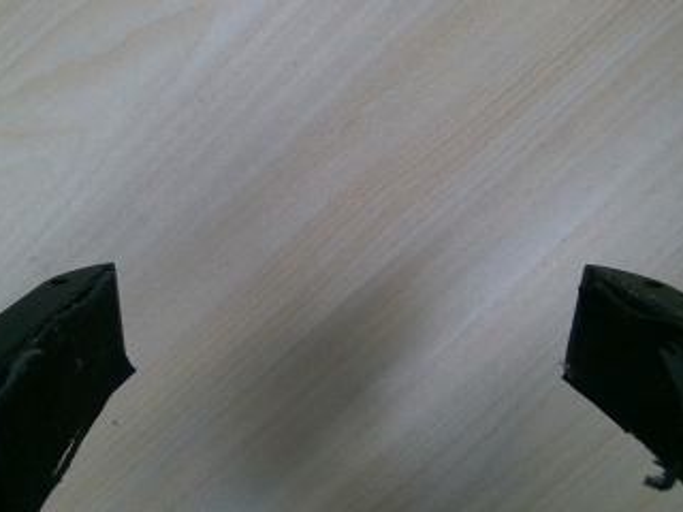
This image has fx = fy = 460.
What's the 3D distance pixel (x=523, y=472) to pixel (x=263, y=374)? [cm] 8.7
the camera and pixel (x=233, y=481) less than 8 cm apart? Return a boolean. false
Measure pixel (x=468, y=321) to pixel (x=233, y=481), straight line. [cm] 8.9
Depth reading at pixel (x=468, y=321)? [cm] 15.1
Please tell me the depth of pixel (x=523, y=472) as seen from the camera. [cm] 14.9
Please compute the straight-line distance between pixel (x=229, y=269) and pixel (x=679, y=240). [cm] 14.6
